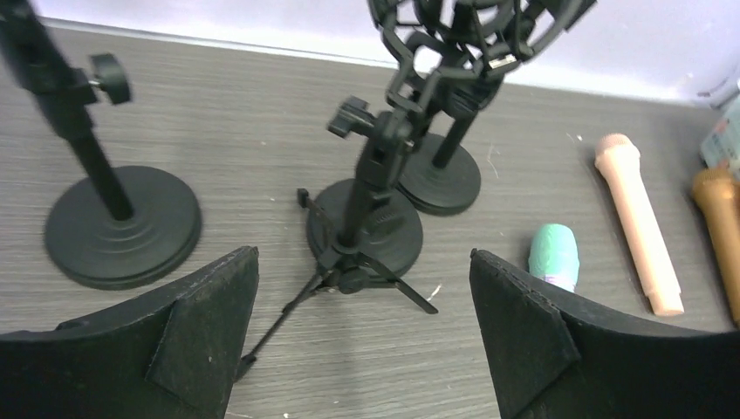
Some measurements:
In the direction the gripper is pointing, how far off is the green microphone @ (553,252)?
11.6 cm

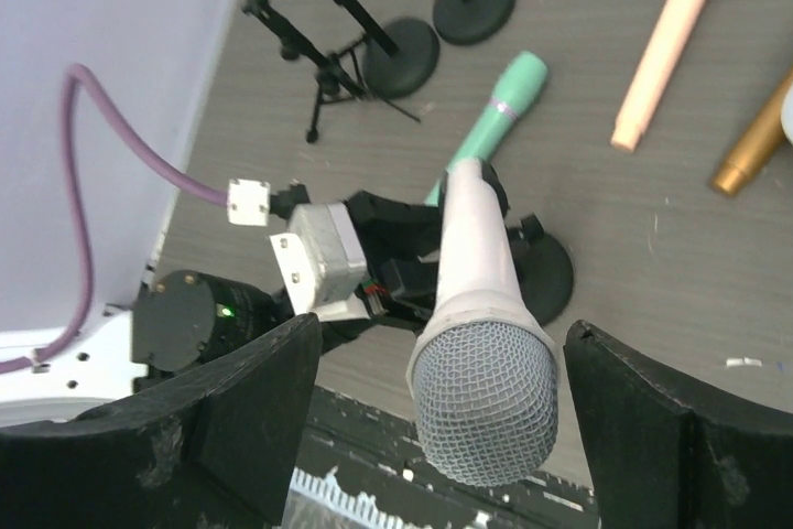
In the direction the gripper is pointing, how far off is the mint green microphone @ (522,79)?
40.2 cm

